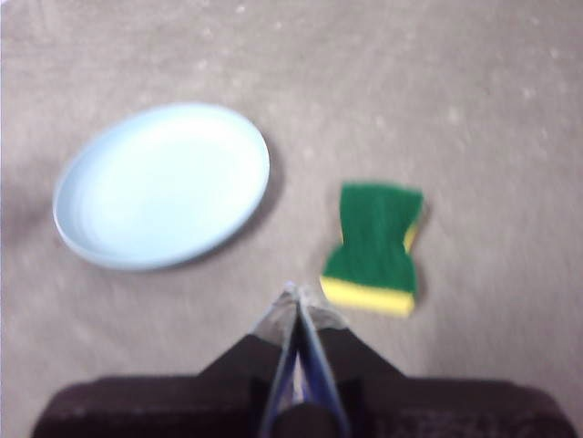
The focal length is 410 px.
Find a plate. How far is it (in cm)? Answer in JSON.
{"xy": [173, 180], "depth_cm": 40.7}
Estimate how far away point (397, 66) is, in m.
0.49
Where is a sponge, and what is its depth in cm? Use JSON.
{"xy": [369, 273], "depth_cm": 29.2}
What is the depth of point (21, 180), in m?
0.43
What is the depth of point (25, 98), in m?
0.53
